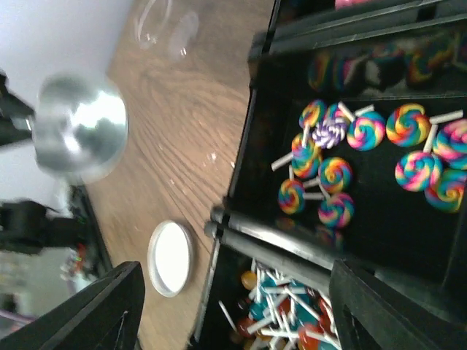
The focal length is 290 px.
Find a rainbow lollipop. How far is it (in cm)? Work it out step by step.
Location: (445, 196)
Edge pixels: (440, 209), (449, 169)
Span in pixels = √((449 - 440)² + (209 - 169)²) = 41 px
Physical span ≈ 2.4 cm
Depth = focal length × physical span / span in pixels = 290 × 2.4 / 41 = 17.0 cm
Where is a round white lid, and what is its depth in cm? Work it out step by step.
Location: (171, 246)
Edge pixels: (162, 294), (176, 223)
Span in pixels = √((176 - 162)² + (294 - 223)²) = 72 px
Physical span ≈ 8.7 cm
Depth = focal length × physical span / span in pixels = 290 × 8.7 / 72 = 35.0 cm
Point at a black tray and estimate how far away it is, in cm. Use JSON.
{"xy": [398, 232], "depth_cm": 17.8}
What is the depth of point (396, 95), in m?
0.19
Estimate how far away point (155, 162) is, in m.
0.42
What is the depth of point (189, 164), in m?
0.36
